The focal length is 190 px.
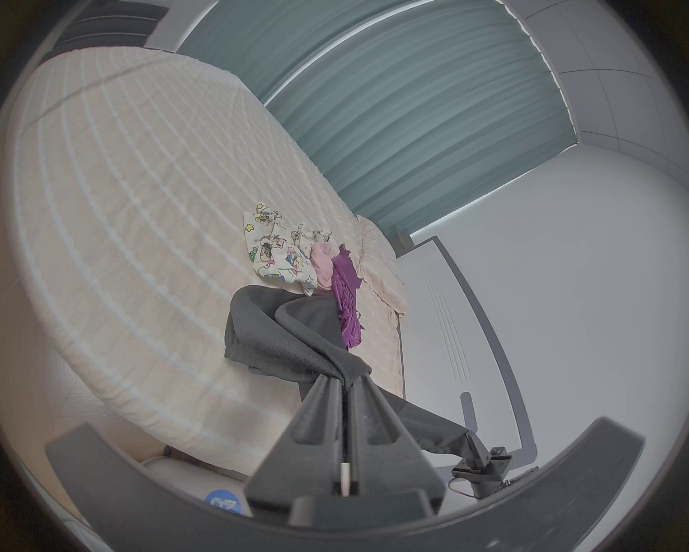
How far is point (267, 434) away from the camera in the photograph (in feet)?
0.85

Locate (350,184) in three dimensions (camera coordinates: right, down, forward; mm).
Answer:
(62, -819, 1566)

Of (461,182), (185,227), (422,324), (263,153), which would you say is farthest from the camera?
(461,182)

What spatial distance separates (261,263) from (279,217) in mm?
187

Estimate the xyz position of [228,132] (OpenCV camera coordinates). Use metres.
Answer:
(-0.444, -0.549, 0.534)

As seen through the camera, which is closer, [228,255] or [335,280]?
[228,255]

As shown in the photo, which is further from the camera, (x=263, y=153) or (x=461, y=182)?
(x=461, y=182)

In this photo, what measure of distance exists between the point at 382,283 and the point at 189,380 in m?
0.88

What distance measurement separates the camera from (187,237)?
0.992 ft

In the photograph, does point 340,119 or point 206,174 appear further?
point 340,119

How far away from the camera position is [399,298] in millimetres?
1017

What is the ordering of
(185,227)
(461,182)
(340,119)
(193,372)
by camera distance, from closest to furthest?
(193,372), (185,227), (340,119), (461,182)

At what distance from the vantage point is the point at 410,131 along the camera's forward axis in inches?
48.20

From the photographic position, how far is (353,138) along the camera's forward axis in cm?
132.5

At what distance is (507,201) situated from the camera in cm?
110.9

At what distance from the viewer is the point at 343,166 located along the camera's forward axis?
1.48 m

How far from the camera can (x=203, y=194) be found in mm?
367

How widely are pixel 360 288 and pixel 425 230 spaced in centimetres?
114.4

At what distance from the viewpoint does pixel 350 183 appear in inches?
61.55

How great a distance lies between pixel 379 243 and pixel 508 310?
84.3 cm

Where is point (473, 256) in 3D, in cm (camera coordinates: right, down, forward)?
(80.5, -12.0, 100.8)

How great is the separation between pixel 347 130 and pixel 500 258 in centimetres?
145.1

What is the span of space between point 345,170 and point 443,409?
1738 mm
